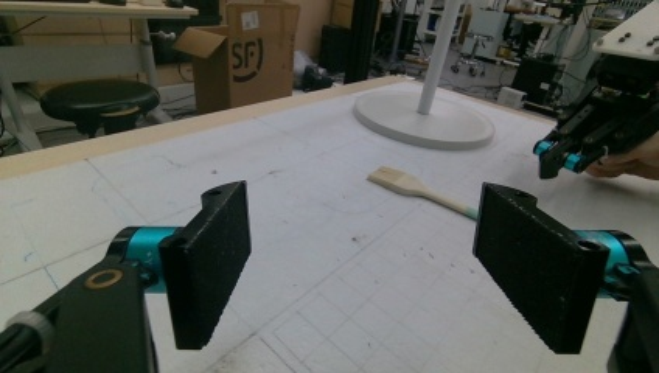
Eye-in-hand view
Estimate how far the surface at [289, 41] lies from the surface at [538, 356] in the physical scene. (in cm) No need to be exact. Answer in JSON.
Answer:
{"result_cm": 213}
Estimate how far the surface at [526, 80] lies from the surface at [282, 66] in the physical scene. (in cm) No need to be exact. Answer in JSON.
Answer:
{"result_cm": 219}
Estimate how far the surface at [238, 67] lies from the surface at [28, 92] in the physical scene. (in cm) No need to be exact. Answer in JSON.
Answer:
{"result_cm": 110}
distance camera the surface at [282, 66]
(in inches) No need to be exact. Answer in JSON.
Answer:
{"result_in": 81}
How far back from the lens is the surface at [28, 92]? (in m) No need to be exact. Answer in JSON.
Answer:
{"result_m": 1.75}
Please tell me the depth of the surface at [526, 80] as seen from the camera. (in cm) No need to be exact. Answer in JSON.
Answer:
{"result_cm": 292}
